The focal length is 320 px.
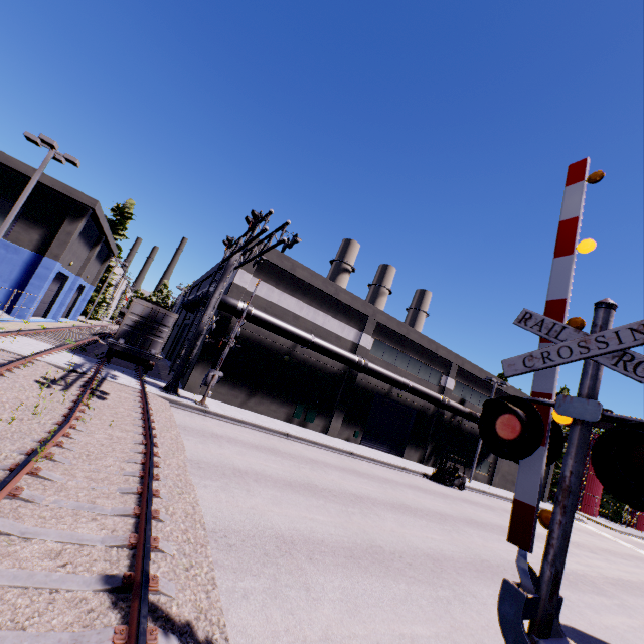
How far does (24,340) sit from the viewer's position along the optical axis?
53.8 feet

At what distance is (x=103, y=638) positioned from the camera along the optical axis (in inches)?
127

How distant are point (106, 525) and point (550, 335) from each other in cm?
705

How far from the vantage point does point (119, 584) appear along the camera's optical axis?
13.0 feet

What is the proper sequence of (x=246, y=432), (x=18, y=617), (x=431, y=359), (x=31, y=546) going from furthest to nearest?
(x=431, y=359) → (x=246, y=432) → (x=31, y=546) → (x=18, y=617)

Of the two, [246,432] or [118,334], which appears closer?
[246,432]

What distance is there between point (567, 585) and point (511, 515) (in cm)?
1265

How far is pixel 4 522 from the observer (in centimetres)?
429

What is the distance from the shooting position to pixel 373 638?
201 inches

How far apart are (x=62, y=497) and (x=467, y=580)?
9787 mm

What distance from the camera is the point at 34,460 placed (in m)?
5.71

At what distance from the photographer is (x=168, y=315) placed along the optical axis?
63.0ft

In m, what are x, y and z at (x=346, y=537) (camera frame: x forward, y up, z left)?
(8.45, -5.66, -0.65)

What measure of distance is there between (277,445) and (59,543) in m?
12.2

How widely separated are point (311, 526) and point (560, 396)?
7078 millimetres

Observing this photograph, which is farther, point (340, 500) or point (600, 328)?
point (340, 500)

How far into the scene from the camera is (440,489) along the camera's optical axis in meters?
21.6

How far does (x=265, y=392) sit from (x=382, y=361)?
416 inches

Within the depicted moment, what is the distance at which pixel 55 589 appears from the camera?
367 centimetres

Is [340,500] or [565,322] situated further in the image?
[340,500]

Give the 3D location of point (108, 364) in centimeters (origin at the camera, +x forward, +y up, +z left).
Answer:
(1864, -248, 1238)

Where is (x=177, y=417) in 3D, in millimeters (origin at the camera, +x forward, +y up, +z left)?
(14086, -4160, 6317)

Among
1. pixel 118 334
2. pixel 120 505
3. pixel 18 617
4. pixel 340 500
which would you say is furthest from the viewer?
pixel 118 334
